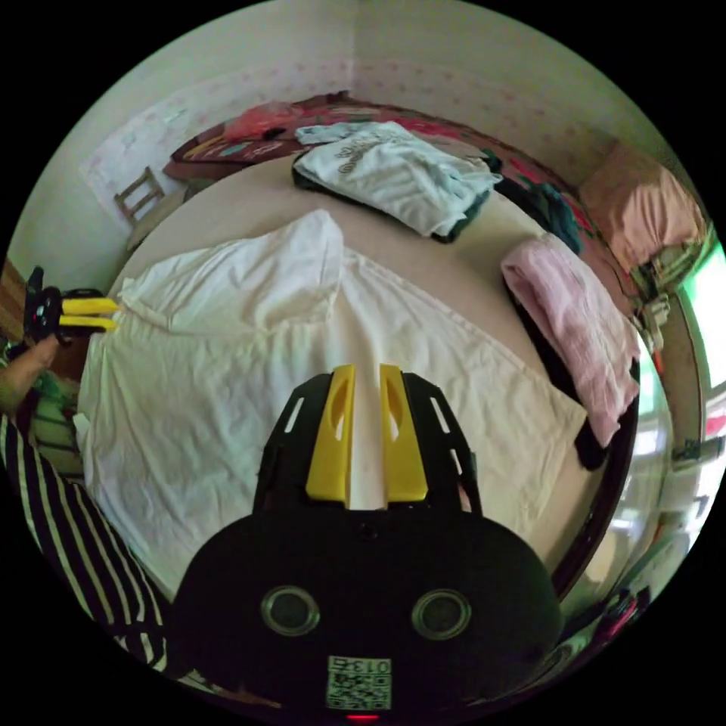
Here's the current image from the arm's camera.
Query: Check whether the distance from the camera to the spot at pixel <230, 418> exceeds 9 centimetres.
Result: yes
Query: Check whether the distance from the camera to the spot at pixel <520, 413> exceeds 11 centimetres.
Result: yes
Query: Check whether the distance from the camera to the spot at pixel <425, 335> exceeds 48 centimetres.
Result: no
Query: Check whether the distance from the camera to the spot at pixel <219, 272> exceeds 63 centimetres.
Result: no
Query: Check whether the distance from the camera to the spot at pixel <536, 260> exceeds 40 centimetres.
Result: no
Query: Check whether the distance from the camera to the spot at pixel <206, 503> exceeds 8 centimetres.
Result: yes
